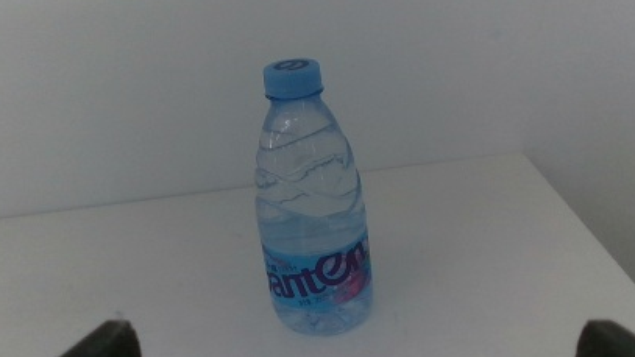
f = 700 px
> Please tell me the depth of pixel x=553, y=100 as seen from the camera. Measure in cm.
64.0
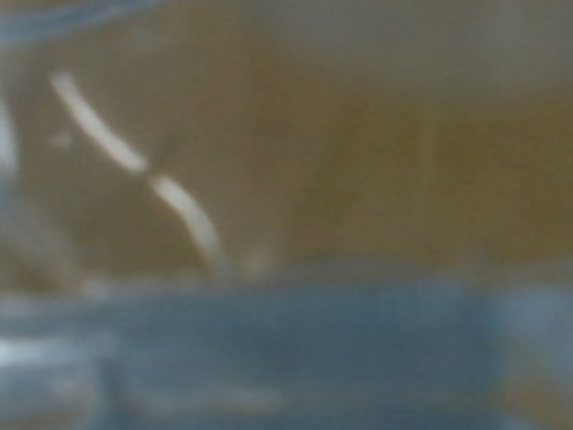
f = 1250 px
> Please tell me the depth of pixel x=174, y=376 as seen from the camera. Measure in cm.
20.3
